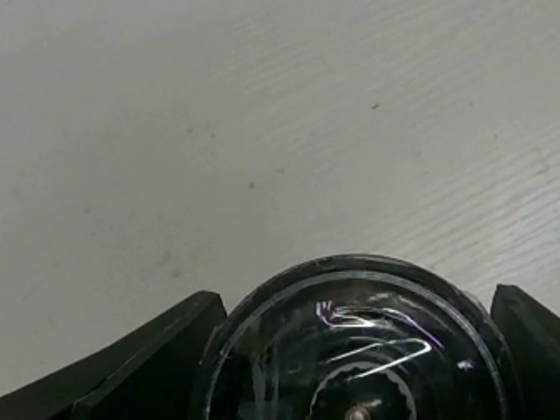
Q: Based on this photo, what's the distance between point (34, 370) and point (94, 407)?
A. 4.4cm
B. 2.0cm
C. 20.6cm
D. 9.5cm
A: C
Q: Depth order question: does point (465, 364) come after point (94, 407) going away from the camera?
A. Yes
B. No
A: A
Q: How far from the camera would you say point (299, 322) is?
A. 23.2cm
B. 93.3cm
C. 46.5cm
D. 11.6cm
A: D
